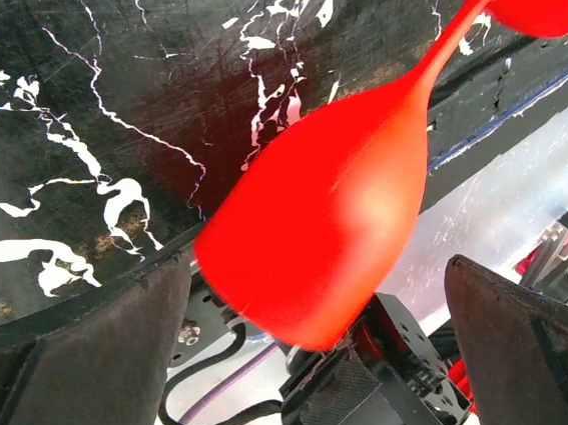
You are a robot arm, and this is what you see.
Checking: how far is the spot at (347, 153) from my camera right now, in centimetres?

16.4 cm.

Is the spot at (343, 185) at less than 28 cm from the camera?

Yes.

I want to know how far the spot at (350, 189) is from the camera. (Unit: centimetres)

16.1 cm.

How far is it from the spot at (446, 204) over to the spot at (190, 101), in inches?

11.6 in.

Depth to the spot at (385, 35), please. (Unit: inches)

8.3 in.

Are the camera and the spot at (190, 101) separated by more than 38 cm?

No.

